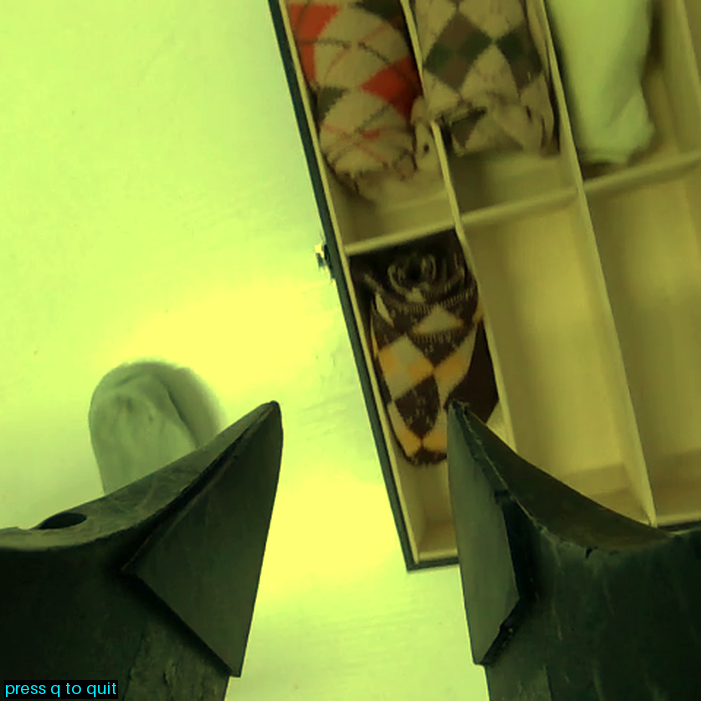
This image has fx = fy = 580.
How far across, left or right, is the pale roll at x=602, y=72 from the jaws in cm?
Right by 10.6cm

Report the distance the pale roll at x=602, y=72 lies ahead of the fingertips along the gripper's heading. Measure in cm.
18.8cm

